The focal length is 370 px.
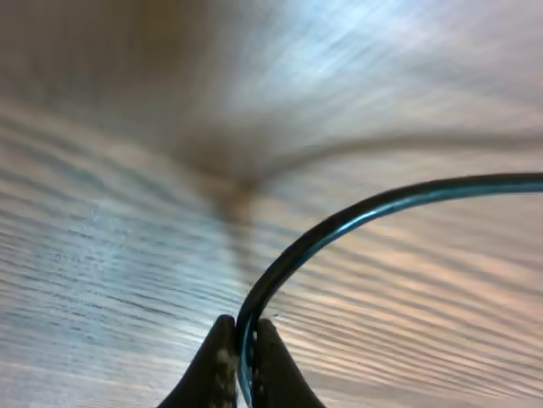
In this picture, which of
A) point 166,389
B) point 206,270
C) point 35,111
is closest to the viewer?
point 35,111

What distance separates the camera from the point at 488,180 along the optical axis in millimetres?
112

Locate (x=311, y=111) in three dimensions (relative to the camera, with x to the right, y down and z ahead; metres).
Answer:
(0.011, -0.025, 0.099)

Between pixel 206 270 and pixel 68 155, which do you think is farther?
pixel 206 270

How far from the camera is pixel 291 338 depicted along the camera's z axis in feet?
0.459

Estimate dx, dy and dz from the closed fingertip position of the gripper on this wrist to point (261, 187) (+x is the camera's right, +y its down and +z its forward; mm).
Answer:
(4, -39, 13)

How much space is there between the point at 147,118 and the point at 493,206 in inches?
4.36

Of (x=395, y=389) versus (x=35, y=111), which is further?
(x=395, y=389)

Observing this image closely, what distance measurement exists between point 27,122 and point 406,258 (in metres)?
0.122

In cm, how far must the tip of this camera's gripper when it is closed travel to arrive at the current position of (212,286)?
3.1

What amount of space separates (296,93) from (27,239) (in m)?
0.089

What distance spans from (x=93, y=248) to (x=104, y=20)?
0.211 ft

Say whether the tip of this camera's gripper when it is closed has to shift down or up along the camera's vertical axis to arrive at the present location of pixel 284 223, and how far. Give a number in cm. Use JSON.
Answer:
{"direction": "up", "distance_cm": 2.8}

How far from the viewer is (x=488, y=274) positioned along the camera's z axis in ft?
0.451

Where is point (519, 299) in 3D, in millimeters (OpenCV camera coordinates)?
(96, 37, 147)

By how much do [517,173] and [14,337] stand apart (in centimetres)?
17.3

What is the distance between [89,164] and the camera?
97mm

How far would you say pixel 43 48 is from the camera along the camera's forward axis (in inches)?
3.23

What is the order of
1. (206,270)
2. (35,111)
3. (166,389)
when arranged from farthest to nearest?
(166,389) → (206,270) → (35,111)

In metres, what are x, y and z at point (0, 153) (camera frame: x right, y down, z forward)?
(-0.071, -0.013, 0.092)

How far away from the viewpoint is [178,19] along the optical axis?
0.274 feet

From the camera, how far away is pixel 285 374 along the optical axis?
0.208ft

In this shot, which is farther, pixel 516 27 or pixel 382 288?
pixel 382 288

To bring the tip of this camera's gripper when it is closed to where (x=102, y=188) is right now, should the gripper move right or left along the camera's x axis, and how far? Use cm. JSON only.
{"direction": "left", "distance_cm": 4.1}

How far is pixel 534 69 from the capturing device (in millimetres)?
103

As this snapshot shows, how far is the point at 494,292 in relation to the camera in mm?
143

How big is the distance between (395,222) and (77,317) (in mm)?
111
